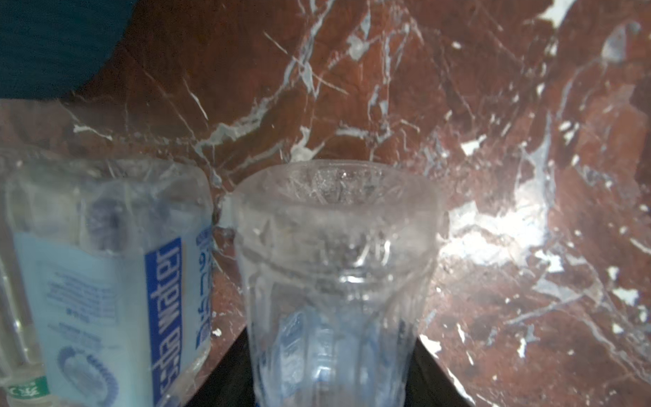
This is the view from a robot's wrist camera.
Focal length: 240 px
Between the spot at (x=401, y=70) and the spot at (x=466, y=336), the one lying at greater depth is the spot at (x=466, y=336).
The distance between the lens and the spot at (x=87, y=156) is 13.9 cm.
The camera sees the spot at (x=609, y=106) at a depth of 8.3 cm.
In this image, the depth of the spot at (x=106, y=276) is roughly 8.2 cm.
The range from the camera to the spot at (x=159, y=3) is 10.8 cm.
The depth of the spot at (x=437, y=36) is 8.9 cm.
